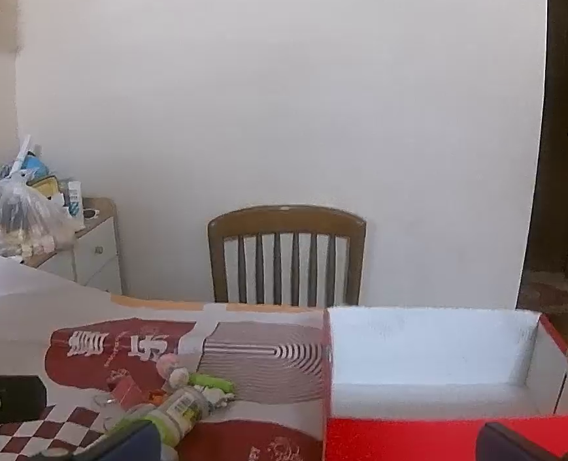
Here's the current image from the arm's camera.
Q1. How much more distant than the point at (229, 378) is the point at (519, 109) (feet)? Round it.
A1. About 2 feet further away.

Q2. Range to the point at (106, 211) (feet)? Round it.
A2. Roughly 5 feet from the viewpoint.

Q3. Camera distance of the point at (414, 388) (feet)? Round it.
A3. Roughly 2 feet.

